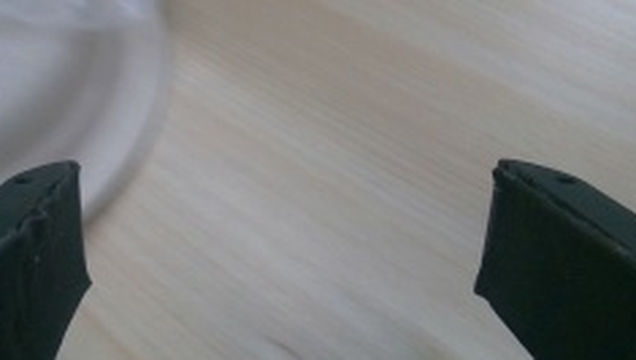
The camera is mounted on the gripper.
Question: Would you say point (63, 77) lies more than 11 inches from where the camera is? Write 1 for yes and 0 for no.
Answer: 0

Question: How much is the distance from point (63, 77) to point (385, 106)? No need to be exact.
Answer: 4 inches

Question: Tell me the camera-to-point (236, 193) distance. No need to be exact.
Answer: 6 inches

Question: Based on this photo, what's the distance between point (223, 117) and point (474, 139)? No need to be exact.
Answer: 3 inches

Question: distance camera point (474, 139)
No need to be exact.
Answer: 7 inches

